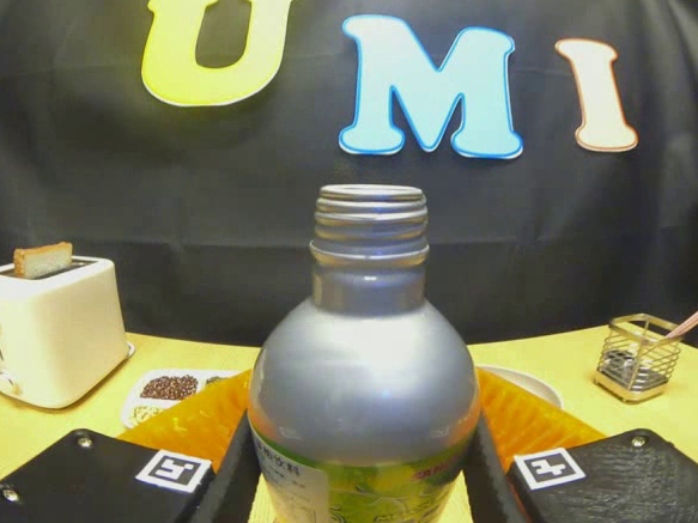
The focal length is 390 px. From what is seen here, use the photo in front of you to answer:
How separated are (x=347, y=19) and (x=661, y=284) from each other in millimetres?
910

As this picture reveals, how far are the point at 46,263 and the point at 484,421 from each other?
0.474m

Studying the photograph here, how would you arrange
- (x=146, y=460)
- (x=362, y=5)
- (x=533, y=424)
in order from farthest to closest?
(x=362, y=5)
(x=533, y=424)
(x=146, y=460)

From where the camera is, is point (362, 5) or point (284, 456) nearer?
point (284, 456)

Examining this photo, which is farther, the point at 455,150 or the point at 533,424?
the point at 455,150

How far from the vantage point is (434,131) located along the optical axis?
0.598 metres

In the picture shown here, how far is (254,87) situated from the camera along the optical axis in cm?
56.7

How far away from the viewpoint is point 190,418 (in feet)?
0.352

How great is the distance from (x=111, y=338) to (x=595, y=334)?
0.726m

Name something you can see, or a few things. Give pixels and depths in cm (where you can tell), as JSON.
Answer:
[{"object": "bottle", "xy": [363, 389], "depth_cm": 8.8}, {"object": "toaster", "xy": [46, 332], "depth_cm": 29.1}, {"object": "wire basket", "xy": [637, 357]}]

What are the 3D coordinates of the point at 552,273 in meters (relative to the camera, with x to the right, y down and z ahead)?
(0.372, 0.035, 0.655)

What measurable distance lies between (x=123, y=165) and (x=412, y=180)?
489 millimetres

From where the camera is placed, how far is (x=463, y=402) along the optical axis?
0.314 feet

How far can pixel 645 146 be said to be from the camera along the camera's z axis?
636 mm

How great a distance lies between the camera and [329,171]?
59.8 centimetres

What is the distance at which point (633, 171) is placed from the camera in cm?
64.1

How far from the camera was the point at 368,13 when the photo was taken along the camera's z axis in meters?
0.559

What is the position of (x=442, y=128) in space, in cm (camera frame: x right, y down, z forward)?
(15.4, -24.9, 59.9)
